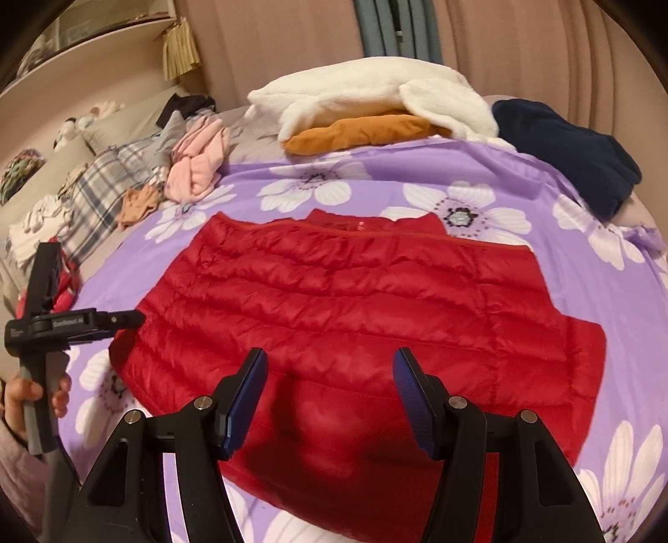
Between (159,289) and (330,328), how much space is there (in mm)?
210

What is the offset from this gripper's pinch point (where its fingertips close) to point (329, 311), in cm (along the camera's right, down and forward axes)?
(-0.4, -2.1, 3.4)

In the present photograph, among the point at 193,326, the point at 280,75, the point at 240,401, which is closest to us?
the point at 240,401

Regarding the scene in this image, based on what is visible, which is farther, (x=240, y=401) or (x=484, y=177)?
(x=484, y=177)

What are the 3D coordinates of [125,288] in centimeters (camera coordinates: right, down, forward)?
(-40.1, 0.5, 37.5)

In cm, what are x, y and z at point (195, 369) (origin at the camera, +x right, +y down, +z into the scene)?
(-10.1, 6.1, 16.1)

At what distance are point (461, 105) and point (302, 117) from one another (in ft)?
1.057

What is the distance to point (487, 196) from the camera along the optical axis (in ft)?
1.194

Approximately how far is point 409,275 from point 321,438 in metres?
0.116

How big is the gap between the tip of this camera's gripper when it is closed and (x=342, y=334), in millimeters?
23

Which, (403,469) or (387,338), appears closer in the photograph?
(403,469)

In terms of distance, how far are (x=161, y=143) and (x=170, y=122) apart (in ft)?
0.283

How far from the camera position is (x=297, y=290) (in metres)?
0.186

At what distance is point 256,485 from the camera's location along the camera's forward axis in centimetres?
10.7

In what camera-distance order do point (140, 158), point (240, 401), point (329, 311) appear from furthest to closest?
point (140, 158), point (329, 311), point (240, 401)

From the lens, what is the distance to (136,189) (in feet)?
2.346

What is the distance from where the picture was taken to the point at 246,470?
0.111m

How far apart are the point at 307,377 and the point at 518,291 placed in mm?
166

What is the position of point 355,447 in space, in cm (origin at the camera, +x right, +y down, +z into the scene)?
(1.1, 7.9, 10.9)

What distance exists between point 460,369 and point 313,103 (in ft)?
1.712

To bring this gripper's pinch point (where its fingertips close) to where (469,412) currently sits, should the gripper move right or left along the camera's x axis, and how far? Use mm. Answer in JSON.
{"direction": "right", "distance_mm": 42}

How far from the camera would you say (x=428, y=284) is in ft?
0.535

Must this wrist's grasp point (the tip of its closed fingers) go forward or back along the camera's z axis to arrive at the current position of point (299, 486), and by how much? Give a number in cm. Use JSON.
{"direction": "back", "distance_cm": 2.8}

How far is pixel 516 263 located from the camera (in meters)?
0.175

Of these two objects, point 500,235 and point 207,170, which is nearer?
point 500,235

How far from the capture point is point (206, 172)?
569mm

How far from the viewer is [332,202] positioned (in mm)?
425
